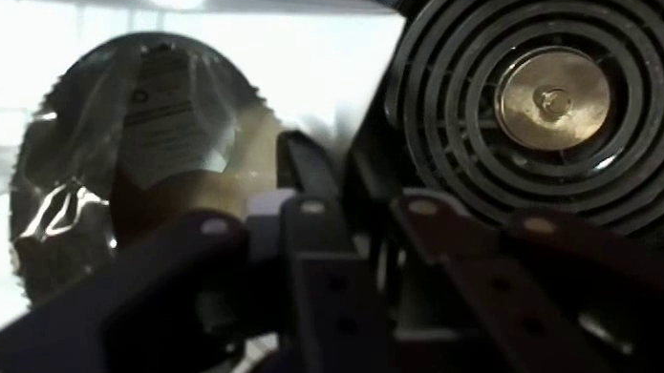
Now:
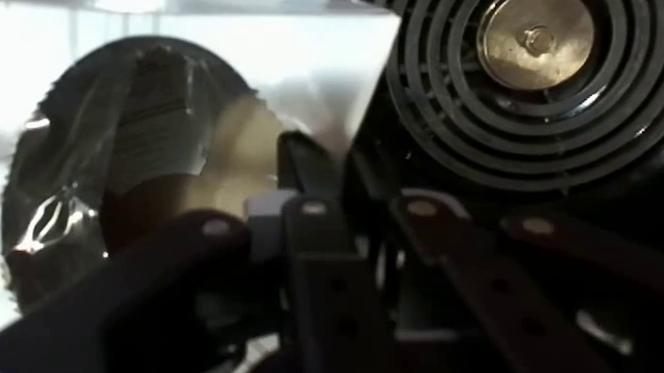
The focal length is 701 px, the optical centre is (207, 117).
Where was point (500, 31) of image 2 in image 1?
[517, 91]
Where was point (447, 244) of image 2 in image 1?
on the gripper
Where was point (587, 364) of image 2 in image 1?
on the gripper
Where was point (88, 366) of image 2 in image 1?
on the gripper
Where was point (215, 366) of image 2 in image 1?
on the gripper
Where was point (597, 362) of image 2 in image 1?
on the gripper
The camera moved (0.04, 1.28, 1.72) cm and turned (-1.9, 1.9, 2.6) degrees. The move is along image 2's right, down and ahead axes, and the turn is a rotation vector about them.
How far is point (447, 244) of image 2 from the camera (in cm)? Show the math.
In image 1: it moves with the camera, so can't triangulate
Depth by eye ≈ 11.5 cm
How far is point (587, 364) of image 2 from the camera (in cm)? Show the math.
In image 1: it moves with the camera, so can't triangulate
Depth by eye ≈ 8.0 cm
